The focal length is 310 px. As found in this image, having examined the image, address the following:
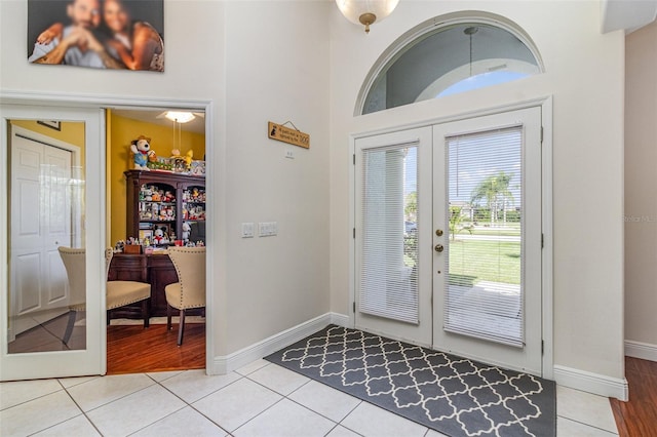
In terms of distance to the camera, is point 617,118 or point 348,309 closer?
point 617,118

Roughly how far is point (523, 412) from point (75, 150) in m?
3.75

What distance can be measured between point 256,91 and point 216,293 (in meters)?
1.79

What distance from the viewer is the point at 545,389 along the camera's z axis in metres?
2.24

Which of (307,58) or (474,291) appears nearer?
(474,291)

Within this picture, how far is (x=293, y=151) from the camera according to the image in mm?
3141

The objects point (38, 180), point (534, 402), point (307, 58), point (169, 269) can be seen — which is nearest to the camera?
point (534, 402)

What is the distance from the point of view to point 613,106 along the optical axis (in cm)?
214

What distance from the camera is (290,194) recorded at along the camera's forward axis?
3.12 m

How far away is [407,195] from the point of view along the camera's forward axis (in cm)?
305

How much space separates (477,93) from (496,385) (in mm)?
2348

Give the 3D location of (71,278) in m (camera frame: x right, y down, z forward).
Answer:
(-2.07, 0.48, 2.50)

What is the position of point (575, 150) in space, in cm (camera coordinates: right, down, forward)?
(182, -50, 228)

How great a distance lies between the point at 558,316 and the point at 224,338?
2621 mm

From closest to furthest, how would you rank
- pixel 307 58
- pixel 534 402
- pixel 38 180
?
pixel 534 402 < pixel 38 180 < pixel 307 58

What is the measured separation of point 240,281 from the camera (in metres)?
2.65

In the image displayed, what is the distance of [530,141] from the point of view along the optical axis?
2424 millimetres

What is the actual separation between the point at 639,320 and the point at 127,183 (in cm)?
618

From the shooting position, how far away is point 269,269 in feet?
9.56

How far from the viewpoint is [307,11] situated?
10.8 ft

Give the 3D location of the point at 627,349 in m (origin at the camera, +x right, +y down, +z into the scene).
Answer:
(2.72, 1.19, 2.81)

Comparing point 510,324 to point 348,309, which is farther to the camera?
point 348,309

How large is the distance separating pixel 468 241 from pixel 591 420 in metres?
1.38
